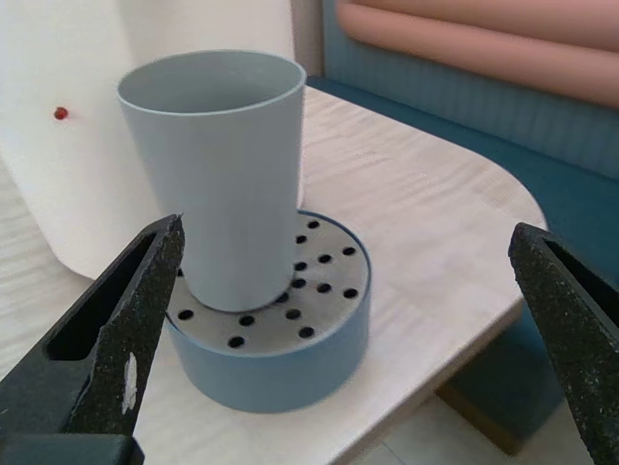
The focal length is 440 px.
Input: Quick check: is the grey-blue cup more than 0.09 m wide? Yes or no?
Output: no
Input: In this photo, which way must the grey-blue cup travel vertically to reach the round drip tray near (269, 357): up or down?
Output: down
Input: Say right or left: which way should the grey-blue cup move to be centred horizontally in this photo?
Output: right
